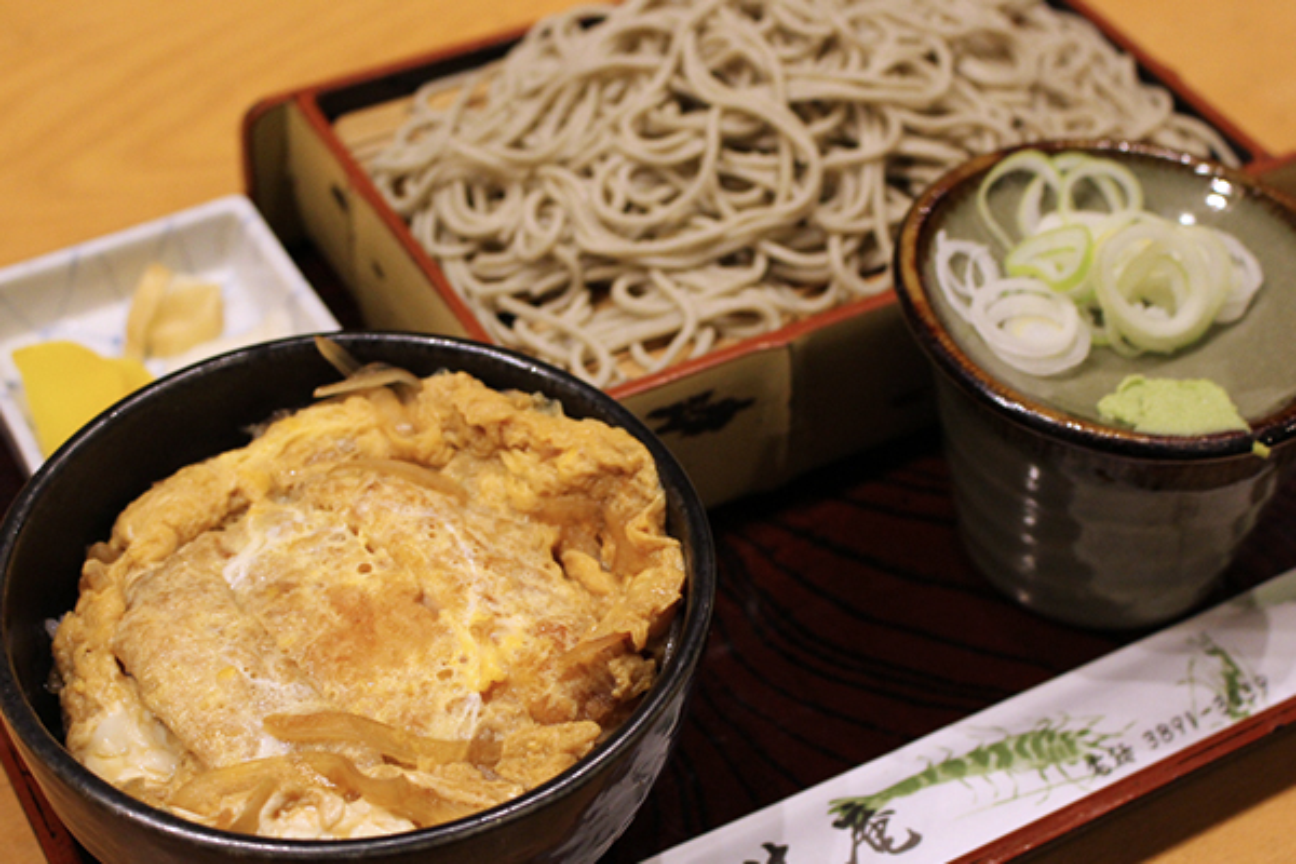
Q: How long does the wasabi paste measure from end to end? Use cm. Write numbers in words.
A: Three centimetres.
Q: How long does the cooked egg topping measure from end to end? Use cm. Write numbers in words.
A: Eleven centimetres.
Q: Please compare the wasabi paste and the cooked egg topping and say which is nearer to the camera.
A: The cooked egg topping.
